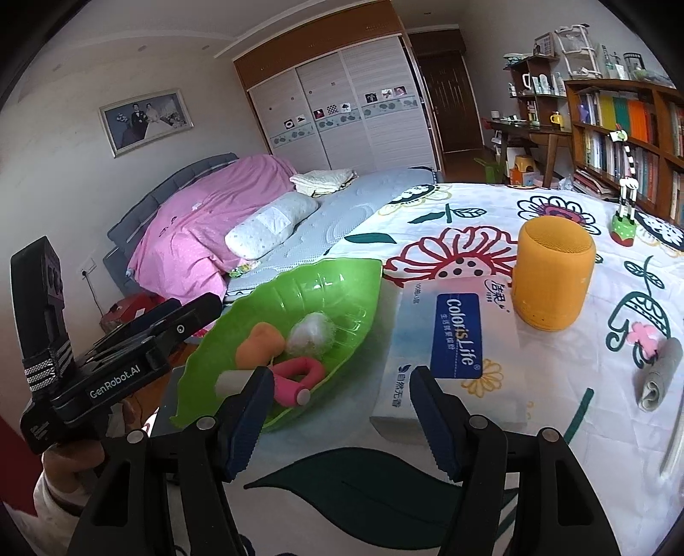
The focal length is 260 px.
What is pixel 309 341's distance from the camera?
0.229m

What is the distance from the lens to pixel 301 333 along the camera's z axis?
0.233 meters

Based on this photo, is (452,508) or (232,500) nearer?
(452,508)

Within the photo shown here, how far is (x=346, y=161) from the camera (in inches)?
127.95

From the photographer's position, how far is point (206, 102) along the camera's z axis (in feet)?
7.122

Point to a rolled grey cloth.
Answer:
[658,377]

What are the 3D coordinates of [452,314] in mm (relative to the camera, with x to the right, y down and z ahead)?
(74, 9, 168)

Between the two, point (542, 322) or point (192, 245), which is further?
point (192, 245)

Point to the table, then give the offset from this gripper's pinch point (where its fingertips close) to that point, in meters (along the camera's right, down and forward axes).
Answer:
[470, 227], offset (0.183, -0.144, 0.212)

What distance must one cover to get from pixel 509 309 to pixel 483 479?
0.471ft

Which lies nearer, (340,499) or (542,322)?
(340,499)

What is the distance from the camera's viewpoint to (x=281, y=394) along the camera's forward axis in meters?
0.159

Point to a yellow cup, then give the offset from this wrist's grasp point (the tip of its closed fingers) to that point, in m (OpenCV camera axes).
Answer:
(554, 272), offset (0.148, -0.057, 0.013)

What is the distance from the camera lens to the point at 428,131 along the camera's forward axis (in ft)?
8.853

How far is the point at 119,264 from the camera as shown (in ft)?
4.714

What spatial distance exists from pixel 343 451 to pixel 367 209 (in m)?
1.484

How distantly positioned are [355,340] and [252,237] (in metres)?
1.270

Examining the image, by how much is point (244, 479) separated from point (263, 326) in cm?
14.7

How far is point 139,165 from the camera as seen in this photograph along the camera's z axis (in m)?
1.579

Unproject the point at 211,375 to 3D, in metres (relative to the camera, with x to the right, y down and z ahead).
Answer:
(-0.140, 0.078, 0.246)
